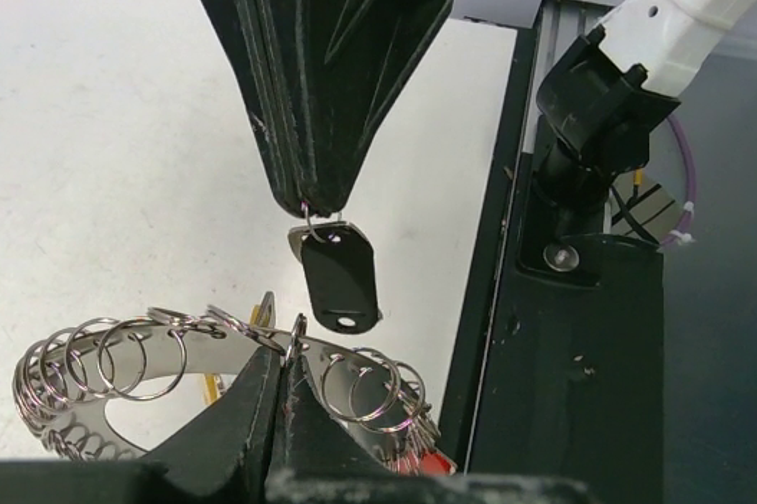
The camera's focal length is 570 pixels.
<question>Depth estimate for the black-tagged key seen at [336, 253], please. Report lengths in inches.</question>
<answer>Its depth is about 6.2 in.</answer>
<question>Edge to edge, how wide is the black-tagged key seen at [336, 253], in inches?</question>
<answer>About 0.8 in.</answer>
